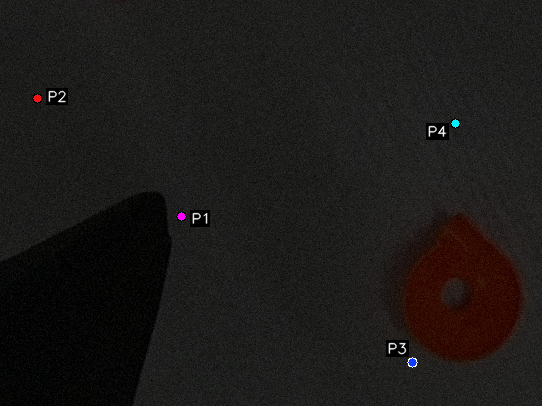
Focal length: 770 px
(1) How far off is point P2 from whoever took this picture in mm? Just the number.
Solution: 307
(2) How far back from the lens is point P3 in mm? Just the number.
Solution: 313
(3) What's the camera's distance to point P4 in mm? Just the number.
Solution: 306
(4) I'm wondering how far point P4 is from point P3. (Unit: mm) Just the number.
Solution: 98
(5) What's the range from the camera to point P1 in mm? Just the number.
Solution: 310
